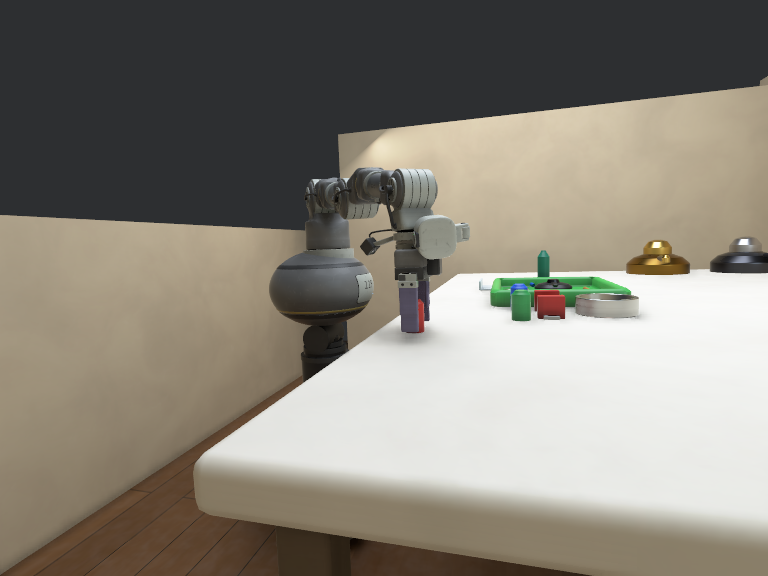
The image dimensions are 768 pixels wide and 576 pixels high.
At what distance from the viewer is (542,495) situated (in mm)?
262

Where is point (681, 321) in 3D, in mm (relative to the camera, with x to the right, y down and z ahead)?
(527, 59, 760)

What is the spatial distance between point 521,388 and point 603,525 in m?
0.204

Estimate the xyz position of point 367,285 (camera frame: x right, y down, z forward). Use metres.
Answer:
(-0.052, -0.008, 1.345)

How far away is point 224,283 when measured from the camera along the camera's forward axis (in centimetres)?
216.6

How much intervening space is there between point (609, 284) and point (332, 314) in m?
0.755

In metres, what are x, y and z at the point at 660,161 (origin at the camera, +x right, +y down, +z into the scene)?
(1.489, -0.681, 2.310)

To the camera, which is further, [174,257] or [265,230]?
[265,230]

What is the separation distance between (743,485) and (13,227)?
1.644 meters

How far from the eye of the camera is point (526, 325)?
2.550 ft

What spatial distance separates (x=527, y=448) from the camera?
31.9 cm

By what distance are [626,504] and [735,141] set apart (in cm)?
272.2

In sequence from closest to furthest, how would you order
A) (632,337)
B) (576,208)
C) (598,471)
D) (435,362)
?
(598,471) < (435,362) < (632,337) < (576,208)

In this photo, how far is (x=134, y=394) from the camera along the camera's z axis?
163.6 cm

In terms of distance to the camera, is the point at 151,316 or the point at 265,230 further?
the point at 265,230

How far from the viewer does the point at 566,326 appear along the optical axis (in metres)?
0.755

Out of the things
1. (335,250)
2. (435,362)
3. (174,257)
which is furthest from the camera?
(174,257)

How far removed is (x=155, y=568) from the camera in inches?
47.23

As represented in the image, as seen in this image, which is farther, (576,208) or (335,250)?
(576,208)

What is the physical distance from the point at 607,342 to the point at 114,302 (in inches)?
63.05

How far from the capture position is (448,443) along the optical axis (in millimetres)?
331

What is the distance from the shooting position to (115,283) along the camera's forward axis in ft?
5.122

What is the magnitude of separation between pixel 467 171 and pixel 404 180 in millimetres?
2022
